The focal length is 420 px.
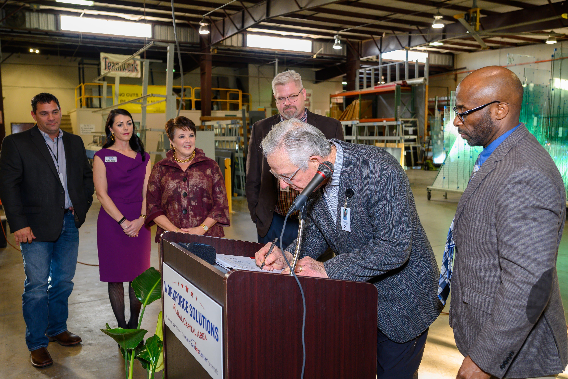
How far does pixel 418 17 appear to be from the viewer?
41.8ft

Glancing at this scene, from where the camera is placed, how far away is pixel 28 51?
1680 centimetres

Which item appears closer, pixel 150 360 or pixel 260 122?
pixel 150 360

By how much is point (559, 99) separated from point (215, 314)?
7.43 meters

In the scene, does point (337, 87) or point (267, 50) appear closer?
point (267, 50)

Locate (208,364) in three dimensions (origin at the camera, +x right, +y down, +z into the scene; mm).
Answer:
(-215, 499, 1186)

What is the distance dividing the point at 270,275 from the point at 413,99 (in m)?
14.3

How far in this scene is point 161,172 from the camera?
2.65 meters

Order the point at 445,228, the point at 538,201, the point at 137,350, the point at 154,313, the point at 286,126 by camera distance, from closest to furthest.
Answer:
the point at 538,201 → the point at 286,126 → the point at 137,350 → the point at 154,313 → the point at 445,228

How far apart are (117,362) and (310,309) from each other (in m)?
2.02

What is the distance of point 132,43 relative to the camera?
46.4ft

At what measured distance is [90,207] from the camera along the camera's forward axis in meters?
8.77

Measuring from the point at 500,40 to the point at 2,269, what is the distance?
1715 cm

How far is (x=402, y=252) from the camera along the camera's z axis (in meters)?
1.29

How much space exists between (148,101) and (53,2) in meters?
3.48

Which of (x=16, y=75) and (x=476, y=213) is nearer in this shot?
(x=476, y=213)

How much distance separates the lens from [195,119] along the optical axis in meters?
15.4

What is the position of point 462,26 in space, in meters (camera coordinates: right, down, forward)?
(5.39, -4.91, 12.55)

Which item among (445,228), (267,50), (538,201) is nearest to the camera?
(538,201)

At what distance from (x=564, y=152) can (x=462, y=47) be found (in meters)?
12.2

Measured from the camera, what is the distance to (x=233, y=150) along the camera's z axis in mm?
9203

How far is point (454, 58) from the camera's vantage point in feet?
61.7

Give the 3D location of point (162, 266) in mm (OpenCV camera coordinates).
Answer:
(-465, 293, 1590)
